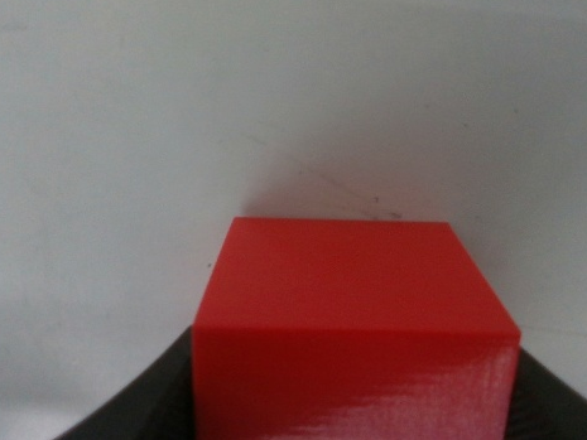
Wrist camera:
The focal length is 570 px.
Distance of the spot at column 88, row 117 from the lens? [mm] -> about 136 millimeters
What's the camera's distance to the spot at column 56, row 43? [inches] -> about 5.1 inches
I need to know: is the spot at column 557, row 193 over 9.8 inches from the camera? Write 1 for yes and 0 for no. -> 0
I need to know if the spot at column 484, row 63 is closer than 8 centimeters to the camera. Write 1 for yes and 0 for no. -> 0
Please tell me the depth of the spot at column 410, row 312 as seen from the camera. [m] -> about 0.096 meters
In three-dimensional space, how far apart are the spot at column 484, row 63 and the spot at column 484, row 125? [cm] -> about 1.4 centimeters
